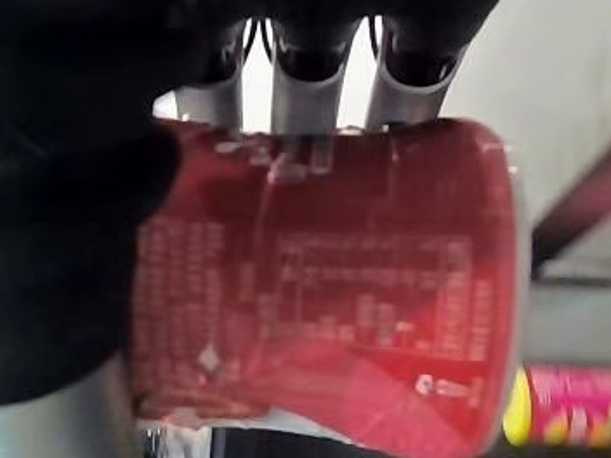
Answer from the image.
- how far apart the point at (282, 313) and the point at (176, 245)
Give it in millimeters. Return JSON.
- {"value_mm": 22}
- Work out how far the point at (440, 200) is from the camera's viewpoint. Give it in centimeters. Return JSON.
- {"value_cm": 9.3}
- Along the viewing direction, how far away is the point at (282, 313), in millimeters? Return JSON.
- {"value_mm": 89}
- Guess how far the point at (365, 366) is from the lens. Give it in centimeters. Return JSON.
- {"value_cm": 8.9}
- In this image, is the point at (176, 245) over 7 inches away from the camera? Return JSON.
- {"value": false}
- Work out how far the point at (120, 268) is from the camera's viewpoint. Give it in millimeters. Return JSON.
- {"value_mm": 64}
